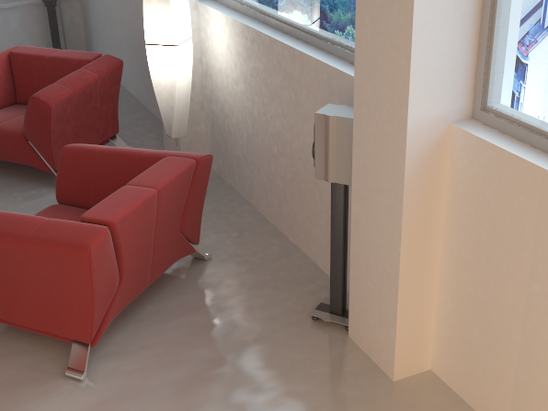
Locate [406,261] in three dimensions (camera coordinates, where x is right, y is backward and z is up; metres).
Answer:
(0.56, -3.47, -0.24)

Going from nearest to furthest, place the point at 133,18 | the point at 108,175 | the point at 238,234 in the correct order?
the point at 108,175 < the point at 238,234 < the point at 133,18

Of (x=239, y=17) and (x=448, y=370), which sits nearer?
(x=448, y=370)

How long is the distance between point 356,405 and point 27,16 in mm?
6597

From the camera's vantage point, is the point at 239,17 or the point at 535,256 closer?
the point at 535,256

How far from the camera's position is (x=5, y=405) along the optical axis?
11.8 ft

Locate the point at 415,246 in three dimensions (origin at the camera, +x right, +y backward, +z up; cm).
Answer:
(59, -346, -17)

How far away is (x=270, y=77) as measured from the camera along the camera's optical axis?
4.73 metres

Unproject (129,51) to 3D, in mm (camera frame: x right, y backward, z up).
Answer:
(-1329, -7440, 1408)

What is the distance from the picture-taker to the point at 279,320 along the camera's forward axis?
4.18 metres

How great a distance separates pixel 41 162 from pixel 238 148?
1.43m

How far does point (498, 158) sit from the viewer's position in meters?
3.06

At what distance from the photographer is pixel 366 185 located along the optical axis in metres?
3.57

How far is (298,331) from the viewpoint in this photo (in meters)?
4.09

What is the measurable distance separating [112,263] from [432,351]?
1518 millimetres

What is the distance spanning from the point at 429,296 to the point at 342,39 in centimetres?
139

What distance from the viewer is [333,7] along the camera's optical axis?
13.7 feet

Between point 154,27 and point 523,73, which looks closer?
point 523,73

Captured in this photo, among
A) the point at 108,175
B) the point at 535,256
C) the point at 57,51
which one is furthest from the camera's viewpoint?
the point at 57,51

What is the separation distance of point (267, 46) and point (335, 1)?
2.14ft

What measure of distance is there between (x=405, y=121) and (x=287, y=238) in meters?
1.91

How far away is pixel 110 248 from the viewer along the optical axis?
144 inches

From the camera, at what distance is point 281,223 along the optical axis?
198 inches
